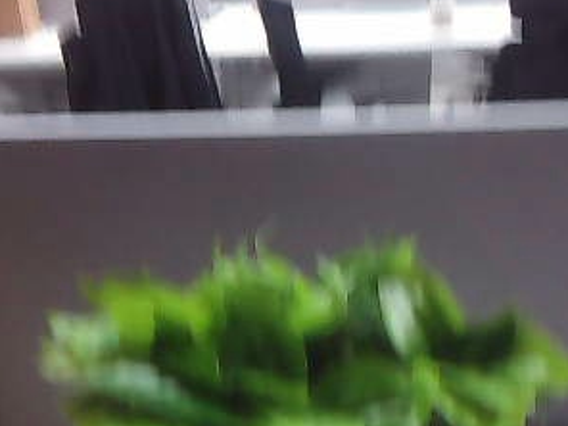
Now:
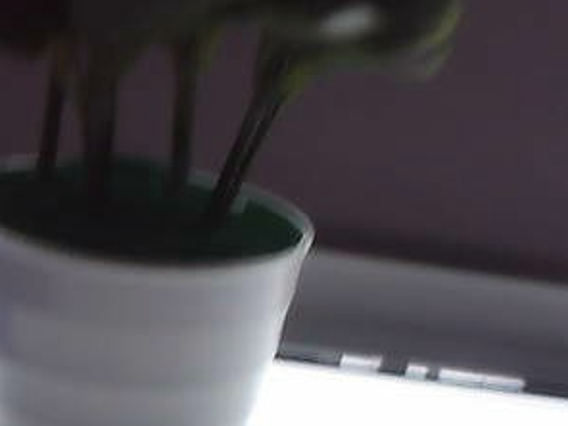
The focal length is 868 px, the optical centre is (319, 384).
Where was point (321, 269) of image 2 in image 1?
out of view
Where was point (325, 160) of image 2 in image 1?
hidden
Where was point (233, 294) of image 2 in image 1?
out of view
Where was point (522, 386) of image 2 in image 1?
out of view
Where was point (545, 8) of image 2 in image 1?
out of view
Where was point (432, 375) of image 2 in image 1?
out of view
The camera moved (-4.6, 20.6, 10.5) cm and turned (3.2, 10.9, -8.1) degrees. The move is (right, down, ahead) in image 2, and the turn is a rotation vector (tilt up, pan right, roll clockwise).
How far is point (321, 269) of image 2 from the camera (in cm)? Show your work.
In image 1: out of view, so can't triangulate
Estimated depth ≈ 64.0 cm
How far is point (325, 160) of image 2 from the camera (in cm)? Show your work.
In image 1: hidden, so can't triangulate
Estimated depth ≈ 64.7 cm
